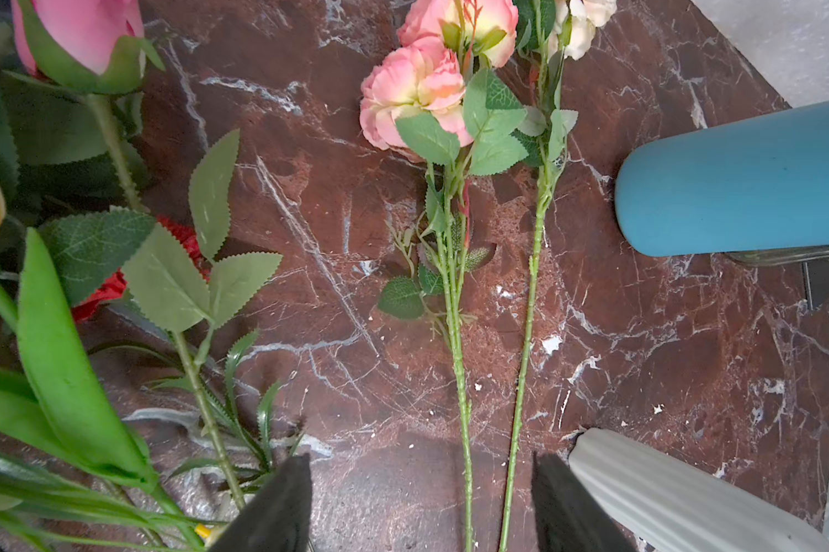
If the gripper slid straight sideways into the white vase, which side of the white vase, as the camera sees it, would not take the hit, right or left? Answer in JSON.
Answer:
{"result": "right"}
If x were measured rightward from the left edge, which of the white vase and the image centre would have the higher x, the object or the centre? Answer in JSON.
Answer:
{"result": "the object"}
